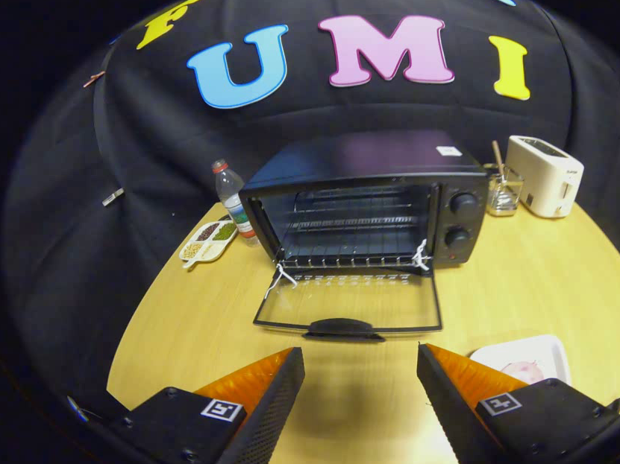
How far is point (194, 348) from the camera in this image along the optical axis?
367 millimetres

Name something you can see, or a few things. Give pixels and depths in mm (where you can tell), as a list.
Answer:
- white plate (525, 356): 181 mm
- small divided dish (208, 242): 601 mm
- water bottle (233, 199)
- stick (498, 156): 435 mm
- white pop-up toaster (548, 176): 305 mm
- wooden table (548, 284): 252 mm

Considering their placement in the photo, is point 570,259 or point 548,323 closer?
point 548,323

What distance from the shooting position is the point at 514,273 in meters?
0.300

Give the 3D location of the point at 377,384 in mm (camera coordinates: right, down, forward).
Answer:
(74, 221, 242)

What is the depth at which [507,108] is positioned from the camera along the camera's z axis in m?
0.479

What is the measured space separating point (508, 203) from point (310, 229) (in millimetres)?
435

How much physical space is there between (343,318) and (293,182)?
23.4 centimetres

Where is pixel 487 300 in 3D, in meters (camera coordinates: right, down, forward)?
(0.264, 0.117, 0.284)

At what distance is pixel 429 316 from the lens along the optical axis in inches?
11.87

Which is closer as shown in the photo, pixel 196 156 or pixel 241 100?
pixel 241 100

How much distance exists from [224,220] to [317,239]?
13.53 inches

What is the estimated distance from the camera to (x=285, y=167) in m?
0.360

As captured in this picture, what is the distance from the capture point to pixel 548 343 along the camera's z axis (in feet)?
0.572

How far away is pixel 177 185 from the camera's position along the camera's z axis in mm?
803

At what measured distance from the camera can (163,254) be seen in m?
0.925

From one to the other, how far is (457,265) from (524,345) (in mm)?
200
